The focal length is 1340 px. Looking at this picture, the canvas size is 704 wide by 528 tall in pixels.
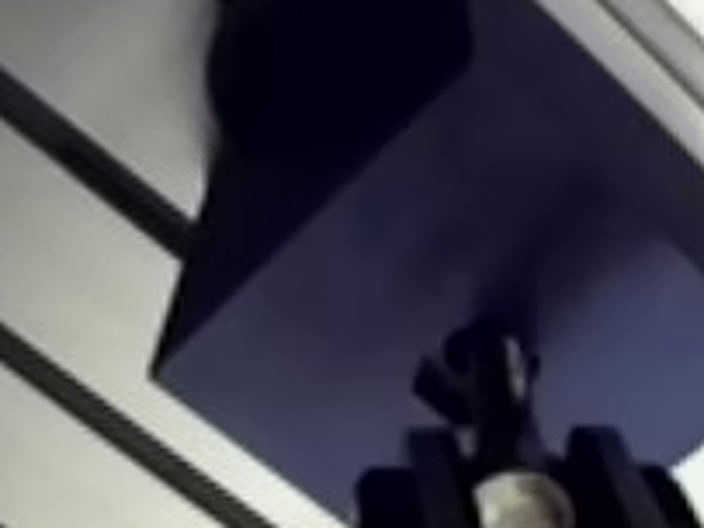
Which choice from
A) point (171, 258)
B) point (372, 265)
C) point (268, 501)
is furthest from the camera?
point (268, 501)

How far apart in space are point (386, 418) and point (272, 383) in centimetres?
1.9

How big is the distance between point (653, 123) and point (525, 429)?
3.62 inches

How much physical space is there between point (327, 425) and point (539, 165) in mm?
55

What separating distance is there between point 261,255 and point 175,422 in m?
0.109

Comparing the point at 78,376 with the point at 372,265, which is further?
the point at 78,376

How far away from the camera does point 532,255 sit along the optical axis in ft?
0.649

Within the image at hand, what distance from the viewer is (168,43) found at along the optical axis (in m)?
0.258

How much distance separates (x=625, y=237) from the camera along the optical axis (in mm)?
196

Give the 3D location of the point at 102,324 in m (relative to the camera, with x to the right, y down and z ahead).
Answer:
(-0.055, 0.013, 0.290)

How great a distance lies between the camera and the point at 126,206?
0.279m

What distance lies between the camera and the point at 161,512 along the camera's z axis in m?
0.316

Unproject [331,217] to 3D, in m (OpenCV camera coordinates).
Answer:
(-0.003, -0.007, 0.196)

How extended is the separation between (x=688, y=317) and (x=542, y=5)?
3.02 inches

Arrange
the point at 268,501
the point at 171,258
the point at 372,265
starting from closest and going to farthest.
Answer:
the point at 372,265, the point at 171,258, the point at 268,501

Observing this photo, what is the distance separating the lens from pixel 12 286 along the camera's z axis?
28.6 cm

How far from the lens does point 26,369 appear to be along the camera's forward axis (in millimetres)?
300

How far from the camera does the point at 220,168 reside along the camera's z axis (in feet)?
0.854

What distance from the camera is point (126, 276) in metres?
0.284

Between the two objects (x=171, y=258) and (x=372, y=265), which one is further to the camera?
(x=171, y=258)

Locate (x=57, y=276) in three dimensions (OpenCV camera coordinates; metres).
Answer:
(-0.064, 0.002, 0.284)

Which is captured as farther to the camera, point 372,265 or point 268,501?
point 268,501
